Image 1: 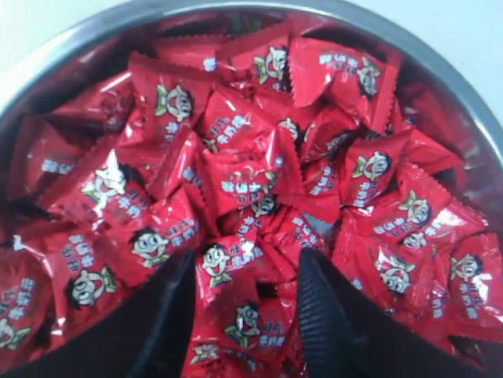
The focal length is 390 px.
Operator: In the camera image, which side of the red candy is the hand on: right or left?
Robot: left
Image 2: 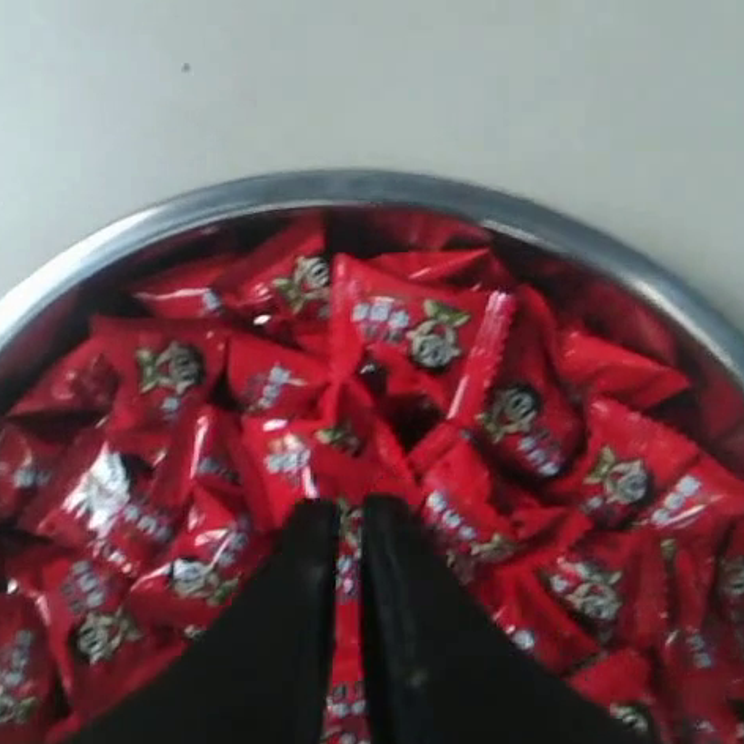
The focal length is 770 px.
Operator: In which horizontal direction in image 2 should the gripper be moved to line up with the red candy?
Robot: left
